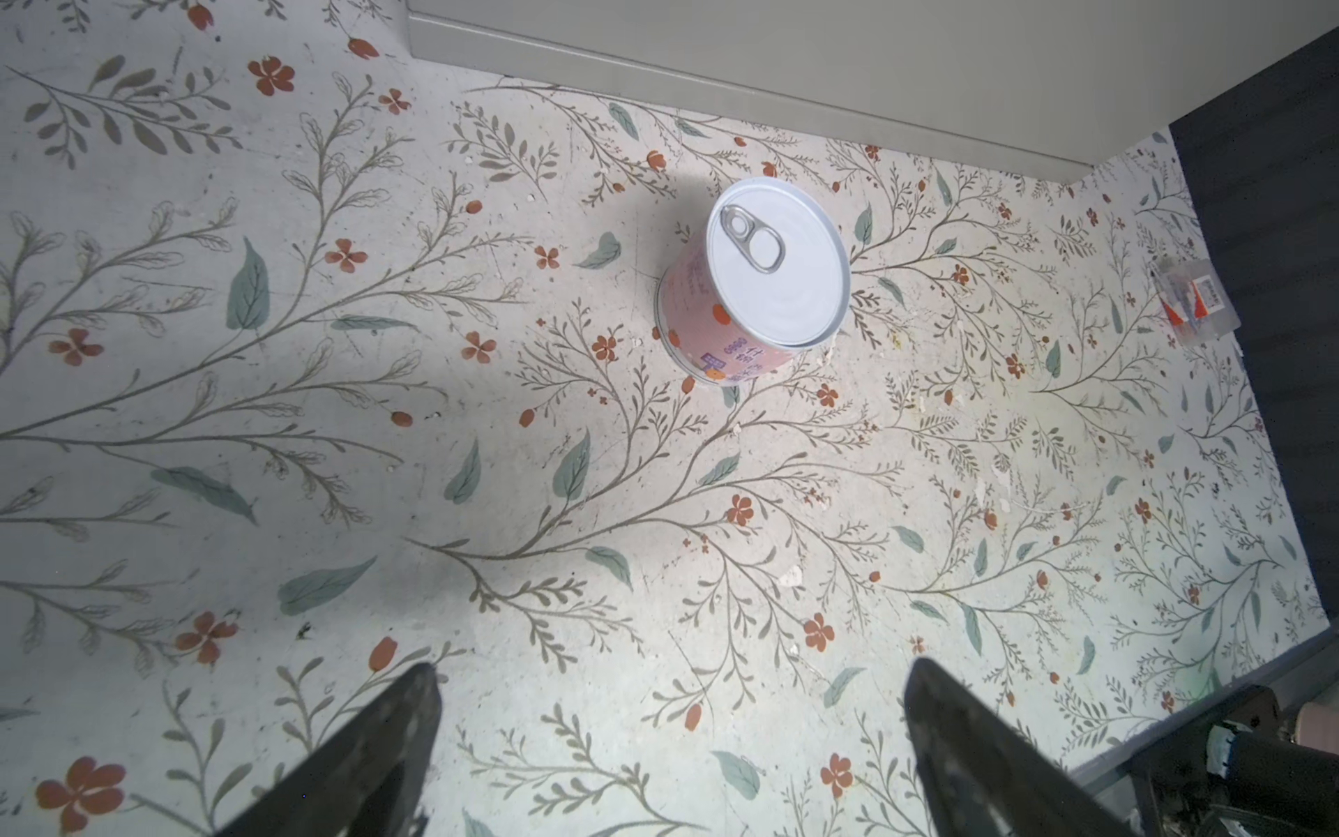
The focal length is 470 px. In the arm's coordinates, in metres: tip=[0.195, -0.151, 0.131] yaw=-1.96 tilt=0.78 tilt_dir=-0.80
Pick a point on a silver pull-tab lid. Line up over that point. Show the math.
Silver pull-tab lid: at (741, 224)
Going straight down, the gripper lands at: (563, 612)
Error right in the image ≈ 0.059 m
Error up in the image ≈ 0.152 m
Image right, in the arm's axes = (cos(yaw), sin(yaw)) = (cos(-1.96), sin(-1.96)) = (-0.379, -0.925)
Image up, in the arm's axes = (-sin(yaw), cos(yaw)) = (0.925, -0.379)
Move = error right × image right + error up × image up = 0.059 × (-0.379, -0.925) + 0.152 × (0.925, -0.379) = (0.118, -0.112) m
Target = tip + move = (0.195, -0.151) + (0.118, -0.112) = (0.313, -0.263) m
Length of the move = √(0.118² + (-0.112)²) = 0.163 m
Lined up before the move (within 0.02 m)? 0.163 ≥ 0.02, so no
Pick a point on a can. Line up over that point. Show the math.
Can: at (755, 289)
Going straight down, the gripper lands at: (563, 612)
Error right in the image ≈ 0.064 m
Error up in the image ≈ 0.125 m
Image right, in the arm's axes = (cos(yaw), sin(yaw)) = (cos(-1.96), sin(-1.96)) = (-0.379, -0.925)
Image up, in the arm's axes = (-sin(yaw), cos(yaw)) = (0.925, -0.379)
Move = error right × image right + error up × image up = 0.064 × (-0.379, -0.925) + 0.125 × (0.925, -0.379) = (0.091, -0.107) m
Target = tip + move = (0.195, -0.151) + (0.091, -0.107) = (0.286, -0.258) m
Length of the move = √(0.091² + (-0.107)²) = 0.140 m
Lined up before the move (within 0.02 m)? 0.140 ≥ 0.02, so no
